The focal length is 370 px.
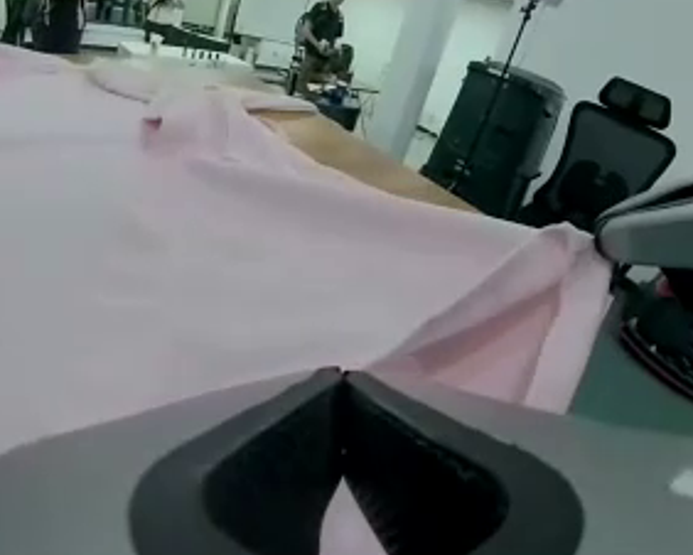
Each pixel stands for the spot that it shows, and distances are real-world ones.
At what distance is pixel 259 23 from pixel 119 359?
577.5 centimetres

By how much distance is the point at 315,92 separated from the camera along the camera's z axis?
1.98 m

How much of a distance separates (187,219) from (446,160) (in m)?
2.17

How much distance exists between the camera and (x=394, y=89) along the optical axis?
7.046 ft

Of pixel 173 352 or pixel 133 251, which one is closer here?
pixel 173 352

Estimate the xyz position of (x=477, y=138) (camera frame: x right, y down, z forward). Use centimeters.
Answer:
(73.8, -74.6, 189.0)

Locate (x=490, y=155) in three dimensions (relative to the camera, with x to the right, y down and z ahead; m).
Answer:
(0.838, -0.676, 1.980)

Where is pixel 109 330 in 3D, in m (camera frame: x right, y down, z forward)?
(-0.114, 0.030, 0.165)

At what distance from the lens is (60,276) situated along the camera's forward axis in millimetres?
181

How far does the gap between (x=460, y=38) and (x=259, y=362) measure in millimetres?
6174

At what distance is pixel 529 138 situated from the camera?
1.86 m

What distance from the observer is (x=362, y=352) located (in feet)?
0.68

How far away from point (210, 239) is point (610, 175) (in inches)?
73.45

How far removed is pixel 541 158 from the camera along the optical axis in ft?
6.77

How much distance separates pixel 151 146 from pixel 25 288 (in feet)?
0.79

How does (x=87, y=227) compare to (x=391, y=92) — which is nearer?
(x=87, y=227)

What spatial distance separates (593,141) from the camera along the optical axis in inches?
59.60

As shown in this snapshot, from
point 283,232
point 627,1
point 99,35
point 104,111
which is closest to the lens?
point 283,232

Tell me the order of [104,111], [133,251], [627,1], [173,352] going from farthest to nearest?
[627,1] → [104,111] → [133,251] → [173,352]

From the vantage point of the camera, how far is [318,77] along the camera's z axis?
3659 millimetres

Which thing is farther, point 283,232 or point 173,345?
point 283,232

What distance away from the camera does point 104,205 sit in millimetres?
234

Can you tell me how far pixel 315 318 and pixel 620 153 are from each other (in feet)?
6.17
